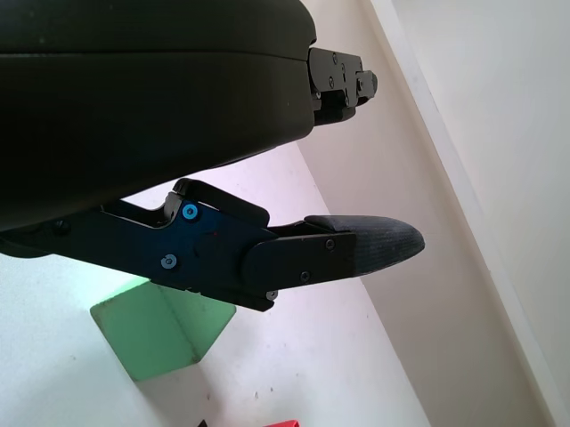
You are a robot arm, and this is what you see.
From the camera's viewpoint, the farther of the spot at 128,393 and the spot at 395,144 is the spot at 395,144.
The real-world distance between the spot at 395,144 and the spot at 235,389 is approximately forty centimetres.
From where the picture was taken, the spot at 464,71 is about fifty-three centimetres away.
